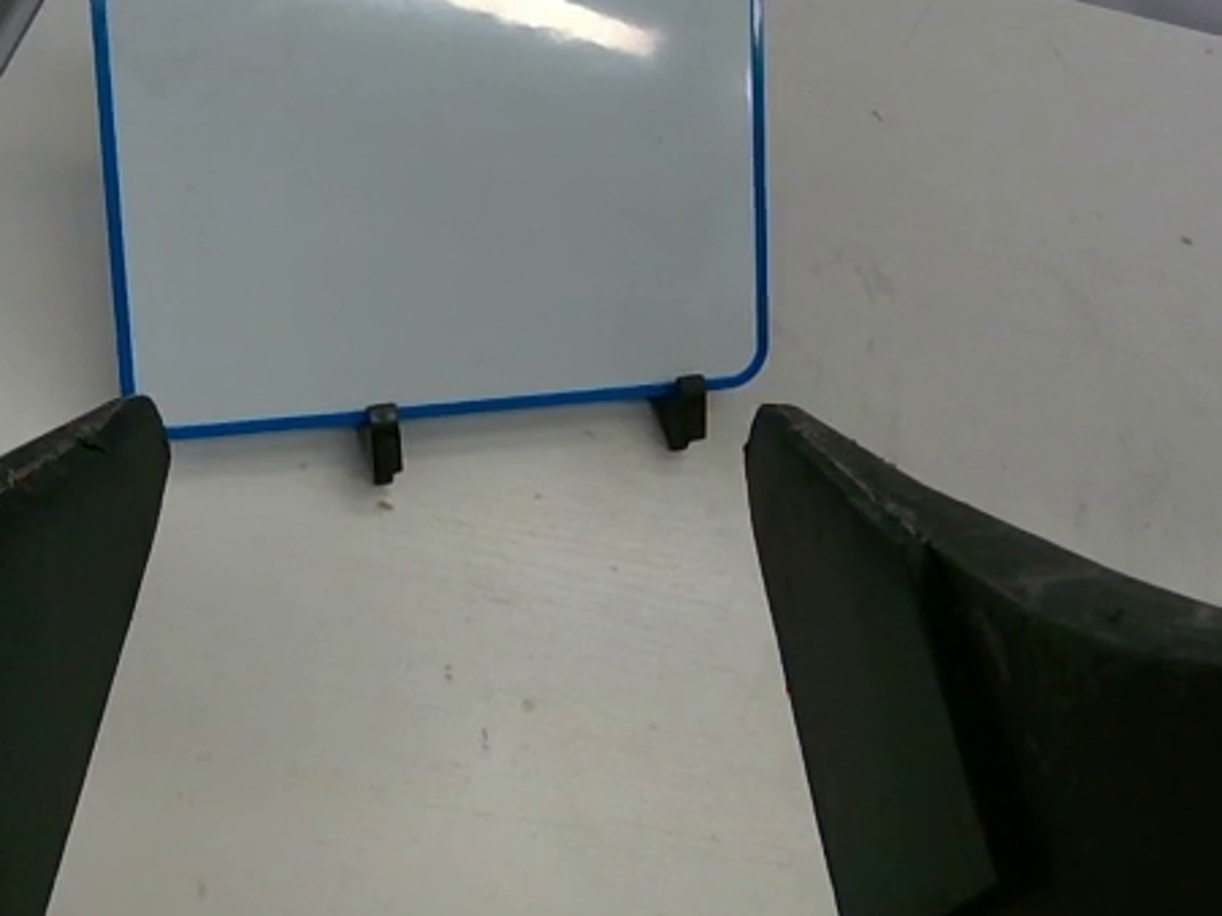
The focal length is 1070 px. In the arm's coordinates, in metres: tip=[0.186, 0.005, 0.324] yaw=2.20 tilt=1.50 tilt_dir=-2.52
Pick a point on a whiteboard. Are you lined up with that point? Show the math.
Whiteboard: pixel (434, 174)
Going straight down, the gripper lands at: (322, 815)
Offset right in the picture ≈ 0.019 m
Offset up in the picture ≈ 0.242 m
Picture right, in the arm's axes = (cos(yaw), sin(yaw)) = (cos(2.20), sin(2.20)) = (-0.589, 0.808)
Picture up, in the arm's axes = (-sin(yaw), cos(yaw)) = (-0.808, -0.589)
Move = offset right · picture right + offset up · picture up = 0.019 · (-0.589, 0.808) + 0.242 · (-0.808, -0.589) = (-0.207, -0.127) m
Goal = tip + move = (0.186, 0.005) + (-0.207, -0.127) = (-0.021, -0.122) m
Distance to move = √((-0.207)² + (-0.127)²) = 0.243 m
Lined up (within 0.02 m)? 0.243 ≥ 0.02, so no
